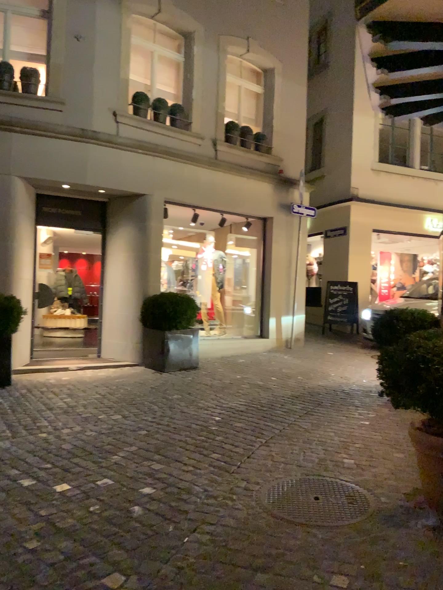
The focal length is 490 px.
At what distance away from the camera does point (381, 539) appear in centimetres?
249

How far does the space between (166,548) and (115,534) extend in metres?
0.29

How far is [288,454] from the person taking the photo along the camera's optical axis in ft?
12.0

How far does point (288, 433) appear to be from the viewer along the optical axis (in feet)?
13.6

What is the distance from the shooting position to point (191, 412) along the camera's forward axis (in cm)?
473

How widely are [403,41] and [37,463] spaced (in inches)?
153

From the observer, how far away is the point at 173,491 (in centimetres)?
301

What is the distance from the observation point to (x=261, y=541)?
2.46m

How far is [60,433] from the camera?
13.2 ft

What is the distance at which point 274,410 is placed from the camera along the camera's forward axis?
191 inches

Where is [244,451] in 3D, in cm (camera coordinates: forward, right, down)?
(371, 18, 124)

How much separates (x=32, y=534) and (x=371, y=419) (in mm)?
3113

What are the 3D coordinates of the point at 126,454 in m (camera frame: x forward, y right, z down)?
(3.61, -0.69, 1.22)

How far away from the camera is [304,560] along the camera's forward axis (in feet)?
7.52

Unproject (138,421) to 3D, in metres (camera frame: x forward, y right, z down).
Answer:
(4.39, -0.74, 1.20)
